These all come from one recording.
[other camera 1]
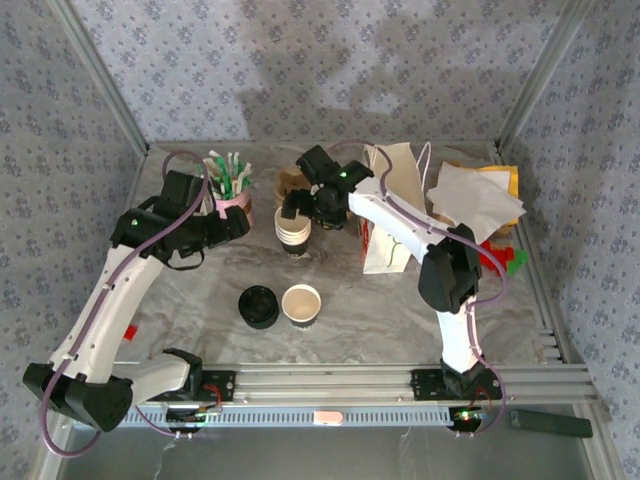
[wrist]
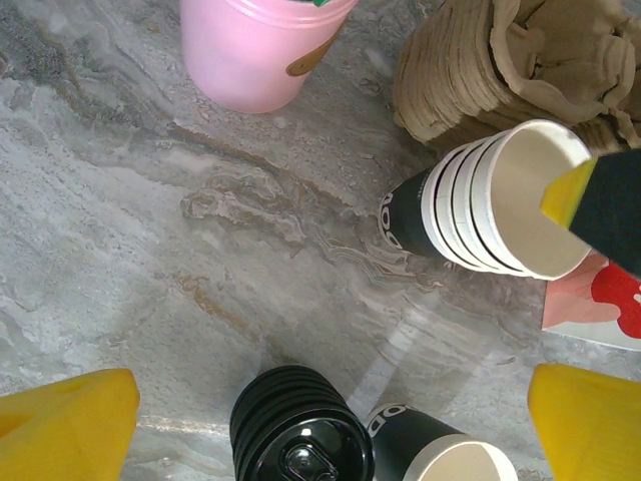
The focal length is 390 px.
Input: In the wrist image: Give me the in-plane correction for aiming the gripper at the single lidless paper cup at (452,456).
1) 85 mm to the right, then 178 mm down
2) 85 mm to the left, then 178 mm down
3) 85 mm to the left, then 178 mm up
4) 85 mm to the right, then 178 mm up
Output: 1
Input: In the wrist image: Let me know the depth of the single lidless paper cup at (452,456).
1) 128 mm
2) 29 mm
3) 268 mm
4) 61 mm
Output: 3
